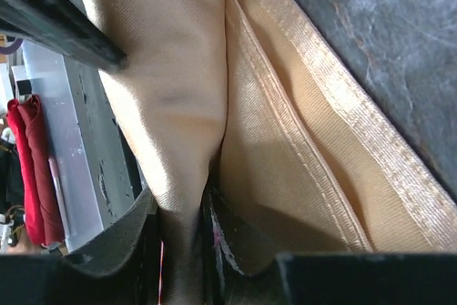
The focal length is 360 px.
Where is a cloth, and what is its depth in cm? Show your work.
Position in the image: (44, 225)
Opposite edges: (22, 103), (47, 244)
Size in pixels = √((47 − 22)² + (244 − 103)²) = 143 px
Physical size ≈ 24.9 cm
Distance = focal length × physical size / size in pixels = 360 × 24.9 / 143 = 62.7 cm
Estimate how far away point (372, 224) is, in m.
0.084
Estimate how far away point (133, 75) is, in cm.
10.5
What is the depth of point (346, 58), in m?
0.082
